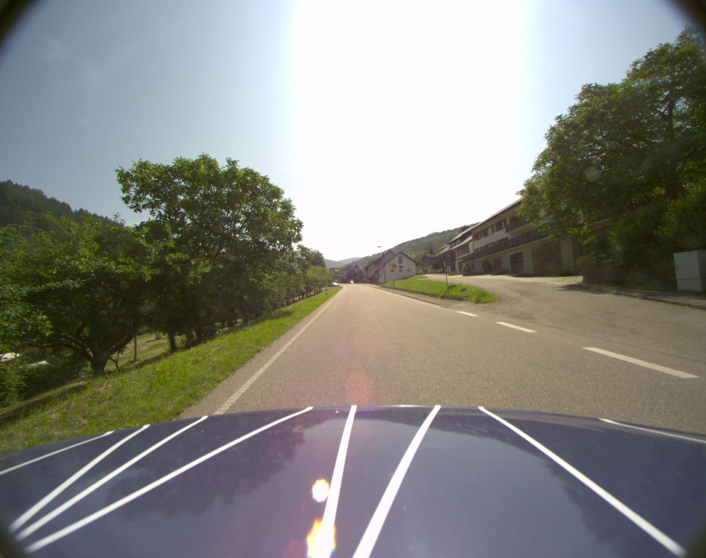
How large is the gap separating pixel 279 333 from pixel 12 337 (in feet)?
16.7

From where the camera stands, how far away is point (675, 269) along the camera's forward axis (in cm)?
933

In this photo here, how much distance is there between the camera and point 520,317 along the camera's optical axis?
9.12m

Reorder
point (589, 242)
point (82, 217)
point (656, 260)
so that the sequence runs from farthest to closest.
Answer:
point (589, 242) → point (656, 260) → point (82, 217)

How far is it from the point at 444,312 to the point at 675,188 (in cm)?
1381

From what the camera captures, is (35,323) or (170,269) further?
(170,269)

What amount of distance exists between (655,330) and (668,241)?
6.30 m

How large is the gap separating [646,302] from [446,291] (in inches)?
394

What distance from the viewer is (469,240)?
54.6 m

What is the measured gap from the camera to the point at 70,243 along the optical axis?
6.10m

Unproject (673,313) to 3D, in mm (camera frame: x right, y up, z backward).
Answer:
(9395, -936, -7303)

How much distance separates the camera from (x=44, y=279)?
5049 mm

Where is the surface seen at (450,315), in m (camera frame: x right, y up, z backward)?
(4.25, -1.46, -10.95)

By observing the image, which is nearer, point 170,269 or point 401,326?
point 170,269

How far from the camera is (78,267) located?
230 inches

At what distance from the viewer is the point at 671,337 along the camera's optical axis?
5.50m

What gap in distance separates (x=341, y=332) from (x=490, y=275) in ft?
103

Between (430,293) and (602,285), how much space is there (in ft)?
33.6

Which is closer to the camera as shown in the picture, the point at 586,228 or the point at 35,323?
the point at 35,323

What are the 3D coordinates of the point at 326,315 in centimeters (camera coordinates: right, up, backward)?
(-137, -167, -1221)

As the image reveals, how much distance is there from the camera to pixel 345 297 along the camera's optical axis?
2450 cm

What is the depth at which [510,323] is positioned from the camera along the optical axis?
27.7 ft

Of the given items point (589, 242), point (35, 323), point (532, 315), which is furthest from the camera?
point (589, 242)
